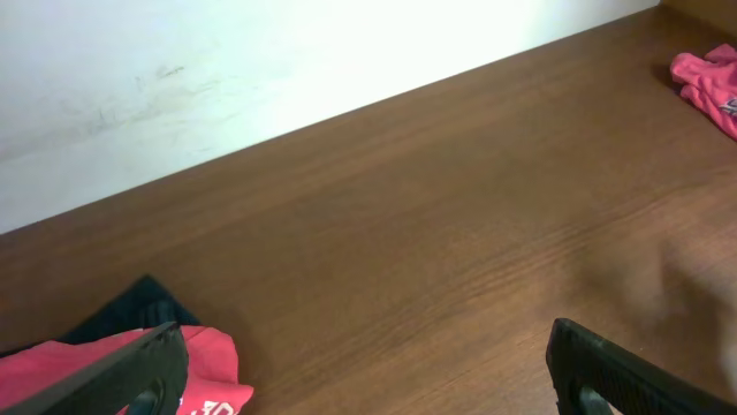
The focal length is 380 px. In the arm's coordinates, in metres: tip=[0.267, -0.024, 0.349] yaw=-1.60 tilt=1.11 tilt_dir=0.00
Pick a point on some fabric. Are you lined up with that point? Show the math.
Fabric: pixel (31, 369)
Going straight down, the gripper lands: below the image
Error right in the image ~ -0.309 m
Error up in the image ~ 0.054 m
Image right, in the arm's axes = (cos(yaw), sin(yaw)) = (cos(-1.60), sin(-1.60)) = (-0.029, -1.000)
Image up, in the arm's axes = (-sin(yaw), cos(yaw)) = (1.000, -0.029)
Move = error right * image right + error up * image up = -0.309 * (-0.029, -1.000) + 0.054 * (1.000, -0.029) = (0.063, 0.307) m
New position = tip + move = (0.267, -0.024) + (0.063, 0.307) = (0.330, 0.283) m
Length of the move = sqrt(0.063**2 + 0.307**2) = 0.313 m
Lined up (within 0.02 m)? 0.313 >= 0.02, so no
